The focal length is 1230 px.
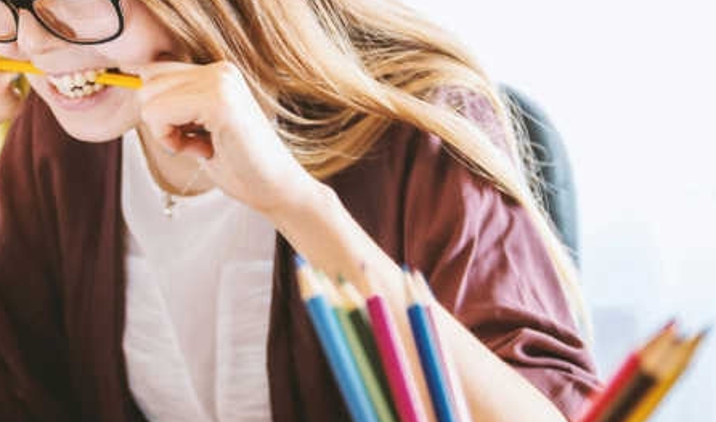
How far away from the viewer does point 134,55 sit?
113cm

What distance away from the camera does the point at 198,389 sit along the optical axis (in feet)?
4.23

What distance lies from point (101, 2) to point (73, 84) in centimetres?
9

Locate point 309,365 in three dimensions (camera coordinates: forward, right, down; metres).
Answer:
(1.21, -0.05, 0.15)

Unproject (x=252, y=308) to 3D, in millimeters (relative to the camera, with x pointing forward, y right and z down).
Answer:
(1281, -110, 103)

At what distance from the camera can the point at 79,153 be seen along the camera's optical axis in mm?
1389

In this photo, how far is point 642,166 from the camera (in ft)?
6.37

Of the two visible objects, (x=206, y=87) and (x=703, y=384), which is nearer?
(x=206, y=87)

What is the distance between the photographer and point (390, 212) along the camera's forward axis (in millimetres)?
1207

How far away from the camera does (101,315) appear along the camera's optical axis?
51.3 inches

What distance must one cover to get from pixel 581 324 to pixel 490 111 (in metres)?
0.23

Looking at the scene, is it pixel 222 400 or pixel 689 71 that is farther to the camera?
pixel 689 71

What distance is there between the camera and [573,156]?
199cm

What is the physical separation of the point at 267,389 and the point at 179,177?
0.26 metres

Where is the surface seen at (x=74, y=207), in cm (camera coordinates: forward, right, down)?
(135, -32, 0)

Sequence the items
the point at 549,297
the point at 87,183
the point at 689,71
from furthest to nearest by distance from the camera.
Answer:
the point at 689,71, the point at 87,183, the point at 549,297

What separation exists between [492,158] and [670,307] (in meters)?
0.88

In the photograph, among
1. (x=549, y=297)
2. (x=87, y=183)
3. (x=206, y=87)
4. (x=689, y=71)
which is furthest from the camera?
(x=689, y=71)

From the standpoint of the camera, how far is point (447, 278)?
111 centimetres

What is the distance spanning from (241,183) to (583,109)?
1.10 meters

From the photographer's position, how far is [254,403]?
4.16ft

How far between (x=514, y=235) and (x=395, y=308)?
39 centimetres
